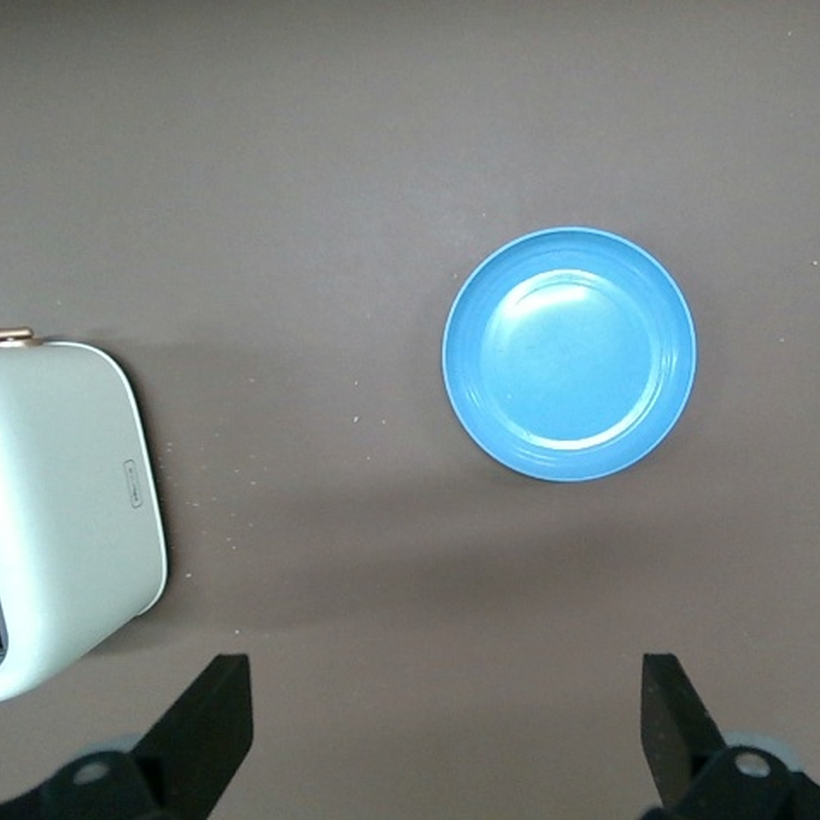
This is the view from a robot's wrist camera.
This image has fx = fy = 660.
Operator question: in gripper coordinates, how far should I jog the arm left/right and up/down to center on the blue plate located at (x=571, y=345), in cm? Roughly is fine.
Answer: 7 cm to the right, 9 cm up.
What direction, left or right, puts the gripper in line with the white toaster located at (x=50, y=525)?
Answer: Left.
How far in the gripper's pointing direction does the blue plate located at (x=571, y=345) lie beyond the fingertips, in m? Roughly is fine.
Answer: About 0.38 m.
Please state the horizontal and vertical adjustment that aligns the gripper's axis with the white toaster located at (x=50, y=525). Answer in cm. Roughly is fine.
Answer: 27 cm to the left, 3 cm down.
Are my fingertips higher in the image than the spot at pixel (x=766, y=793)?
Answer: Yes.
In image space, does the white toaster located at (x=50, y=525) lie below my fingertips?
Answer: No.
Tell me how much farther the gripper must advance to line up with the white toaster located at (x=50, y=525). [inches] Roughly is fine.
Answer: About 10 in.
